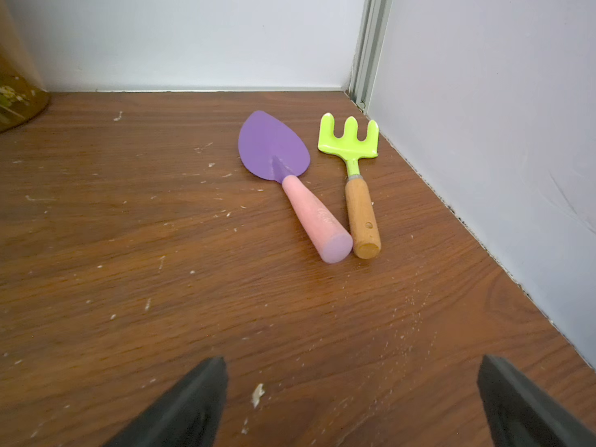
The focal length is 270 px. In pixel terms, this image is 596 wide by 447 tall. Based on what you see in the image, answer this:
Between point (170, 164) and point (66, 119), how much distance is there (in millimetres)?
136

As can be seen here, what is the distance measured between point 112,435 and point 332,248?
0.493 feet

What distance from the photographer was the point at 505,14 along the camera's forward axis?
240 millimetres

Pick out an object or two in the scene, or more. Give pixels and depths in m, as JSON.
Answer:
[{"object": "purple trowel", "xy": [273, 146], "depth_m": 0.322}, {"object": "green hand rake", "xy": [346, 138], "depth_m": 0.333}]

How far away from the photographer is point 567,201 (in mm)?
208

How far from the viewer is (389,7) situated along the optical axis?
0.393 m

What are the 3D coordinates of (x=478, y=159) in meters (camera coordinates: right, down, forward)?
(0.206, -0.068, 0.285)

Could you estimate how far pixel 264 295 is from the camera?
8.10 inches

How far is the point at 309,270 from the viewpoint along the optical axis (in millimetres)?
222

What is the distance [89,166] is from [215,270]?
0.560 ft

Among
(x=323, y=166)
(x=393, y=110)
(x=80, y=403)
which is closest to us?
(x=80, y=403)

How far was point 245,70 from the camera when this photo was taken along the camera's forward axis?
0.424m

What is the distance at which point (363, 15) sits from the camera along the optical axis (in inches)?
16.53

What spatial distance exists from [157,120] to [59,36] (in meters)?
0.132

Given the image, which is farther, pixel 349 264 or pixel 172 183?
pixel 172 183

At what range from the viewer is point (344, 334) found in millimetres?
189

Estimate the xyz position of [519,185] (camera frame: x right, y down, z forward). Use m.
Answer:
(0.223, -0.036, 0.245)

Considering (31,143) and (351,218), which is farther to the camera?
(31,143)
